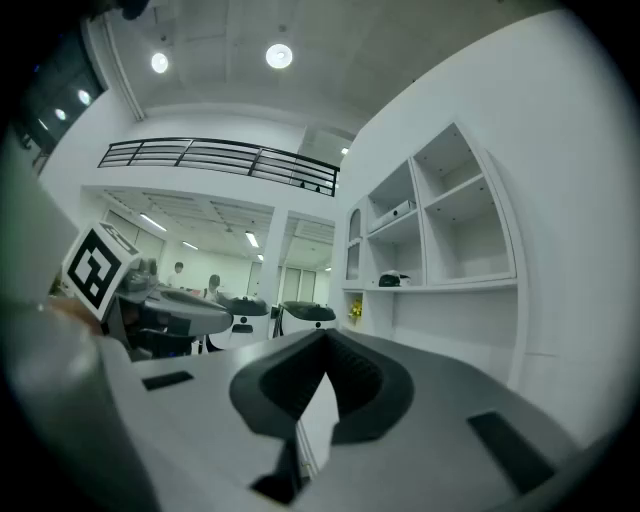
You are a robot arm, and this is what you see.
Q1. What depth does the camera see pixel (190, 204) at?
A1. 253.2 centimetres

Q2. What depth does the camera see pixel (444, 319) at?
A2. 55.2 centimetres

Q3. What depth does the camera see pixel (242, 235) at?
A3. 396.6 centimetres

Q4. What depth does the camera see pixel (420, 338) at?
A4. 64.5 centimetres

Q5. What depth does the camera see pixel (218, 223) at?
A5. 328.4 centimetres

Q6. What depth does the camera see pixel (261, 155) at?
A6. 240.8 centimetres

